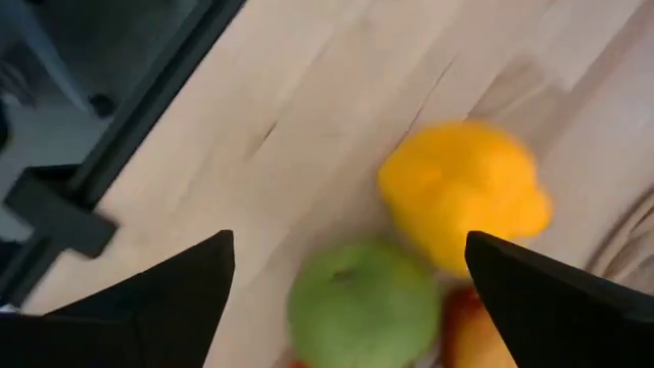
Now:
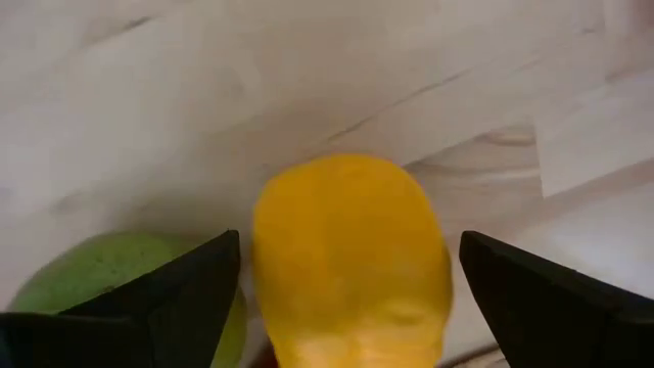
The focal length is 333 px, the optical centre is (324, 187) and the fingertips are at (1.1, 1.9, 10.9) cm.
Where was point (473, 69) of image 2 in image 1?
[462, 48]
